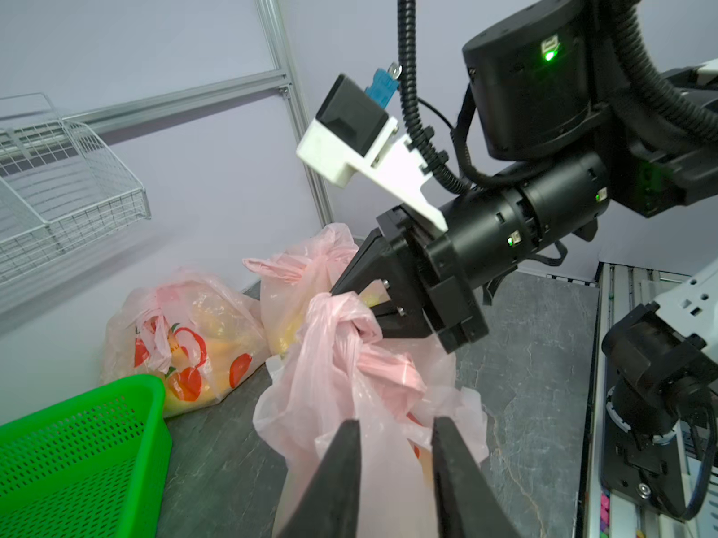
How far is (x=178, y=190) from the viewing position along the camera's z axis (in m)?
0.65

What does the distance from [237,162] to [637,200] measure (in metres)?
0.75

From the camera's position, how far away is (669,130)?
12.7 cm

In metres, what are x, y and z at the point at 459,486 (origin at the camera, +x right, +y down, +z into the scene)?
(0.023, 0.045, 0.065)

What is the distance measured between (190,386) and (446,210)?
0.46m

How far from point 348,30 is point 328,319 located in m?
0.70

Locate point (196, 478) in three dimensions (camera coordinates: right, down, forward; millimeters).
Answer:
(-212, 260, 428)

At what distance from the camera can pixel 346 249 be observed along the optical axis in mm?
534

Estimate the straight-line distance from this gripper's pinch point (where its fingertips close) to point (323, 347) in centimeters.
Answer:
7.1

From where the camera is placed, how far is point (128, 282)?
2.018 feet

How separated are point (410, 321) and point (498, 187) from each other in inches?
3.47

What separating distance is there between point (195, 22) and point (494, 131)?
70.7 cm

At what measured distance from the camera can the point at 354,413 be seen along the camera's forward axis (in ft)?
0.50

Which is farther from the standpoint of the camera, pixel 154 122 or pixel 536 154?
pixel 154 122

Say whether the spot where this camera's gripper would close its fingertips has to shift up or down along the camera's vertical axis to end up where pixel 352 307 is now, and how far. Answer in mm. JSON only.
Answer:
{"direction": "up", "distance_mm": 29}

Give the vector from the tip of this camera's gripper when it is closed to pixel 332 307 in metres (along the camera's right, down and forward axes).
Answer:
(-0.024, -0.029, 0.073)

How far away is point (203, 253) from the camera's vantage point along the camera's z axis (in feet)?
2.33

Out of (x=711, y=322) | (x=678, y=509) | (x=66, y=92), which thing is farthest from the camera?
(x=66, y=92)

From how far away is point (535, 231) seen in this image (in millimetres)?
159

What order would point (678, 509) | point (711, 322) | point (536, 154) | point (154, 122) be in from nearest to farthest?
1. point (536, 154)
2. point (711, 322)
3. point (678, 509)
4. point (154, 122)

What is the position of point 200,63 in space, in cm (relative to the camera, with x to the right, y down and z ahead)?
(-30.9, -38.2, 62.9)

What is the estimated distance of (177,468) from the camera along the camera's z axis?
1.459 feet

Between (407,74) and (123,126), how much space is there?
22.91 inches

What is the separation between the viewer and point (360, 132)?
0.491 ft

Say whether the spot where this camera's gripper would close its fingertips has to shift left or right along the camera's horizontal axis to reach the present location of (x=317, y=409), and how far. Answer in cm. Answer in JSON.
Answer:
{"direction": "left", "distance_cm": 3.0}

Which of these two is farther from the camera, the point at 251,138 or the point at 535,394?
the point at 251,138

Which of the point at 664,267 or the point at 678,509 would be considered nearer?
the point at 678,509
